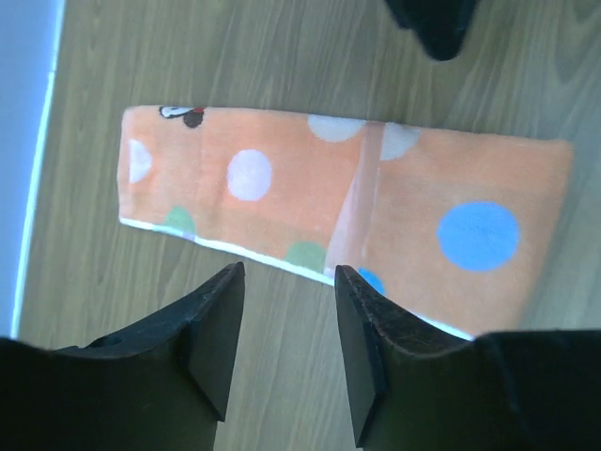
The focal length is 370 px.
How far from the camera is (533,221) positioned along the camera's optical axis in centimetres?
22.7

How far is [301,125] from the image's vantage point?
29.9 cm

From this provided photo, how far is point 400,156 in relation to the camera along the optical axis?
0.863ft

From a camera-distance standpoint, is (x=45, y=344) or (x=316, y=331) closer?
(x=316, y=331)

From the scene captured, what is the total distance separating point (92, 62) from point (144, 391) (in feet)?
1.547

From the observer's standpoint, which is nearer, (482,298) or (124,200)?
(482,298)

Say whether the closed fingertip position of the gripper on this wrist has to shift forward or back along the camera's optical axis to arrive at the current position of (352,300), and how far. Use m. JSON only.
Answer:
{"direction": "back", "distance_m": 0.045}

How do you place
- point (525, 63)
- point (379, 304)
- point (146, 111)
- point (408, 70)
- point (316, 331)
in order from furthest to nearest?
1. point (146, 111)
2. point (316, 331)
3. point (408, 70)
4. point (525, 63)
5. point (379, 304)

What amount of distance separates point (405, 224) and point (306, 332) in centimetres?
11.9

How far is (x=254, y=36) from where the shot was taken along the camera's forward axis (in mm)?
322

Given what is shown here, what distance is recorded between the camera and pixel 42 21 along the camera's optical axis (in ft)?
1.428

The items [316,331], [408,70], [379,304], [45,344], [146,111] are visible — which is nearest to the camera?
[379,304]

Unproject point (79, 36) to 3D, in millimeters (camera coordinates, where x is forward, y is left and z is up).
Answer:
(428, 264, 229)

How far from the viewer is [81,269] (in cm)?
42.7

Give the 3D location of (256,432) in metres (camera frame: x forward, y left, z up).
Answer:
(0.322, 0.041, -0.178)

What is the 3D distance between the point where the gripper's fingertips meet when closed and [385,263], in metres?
0.138

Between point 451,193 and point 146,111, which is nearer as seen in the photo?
point 451,193

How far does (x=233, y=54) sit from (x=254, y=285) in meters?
0.209

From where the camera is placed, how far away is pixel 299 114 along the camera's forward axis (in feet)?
0.989

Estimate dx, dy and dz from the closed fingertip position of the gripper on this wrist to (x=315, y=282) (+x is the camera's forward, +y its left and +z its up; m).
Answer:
(0.148, -0.015, -0.025)

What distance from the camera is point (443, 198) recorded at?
0.796 feet

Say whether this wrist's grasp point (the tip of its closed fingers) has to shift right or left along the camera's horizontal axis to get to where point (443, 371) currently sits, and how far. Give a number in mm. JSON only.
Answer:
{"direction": "right", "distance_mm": 23}

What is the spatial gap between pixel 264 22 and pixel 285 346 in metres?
0.280

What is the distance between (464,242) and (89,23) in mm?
466

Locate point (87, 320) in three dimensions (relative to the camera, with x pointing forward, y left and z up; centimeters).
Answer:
(42.3, 25.0, -10.4)

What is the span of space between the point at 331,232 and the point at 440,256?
0.271 feet

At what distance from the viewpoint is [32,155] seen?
464 mm
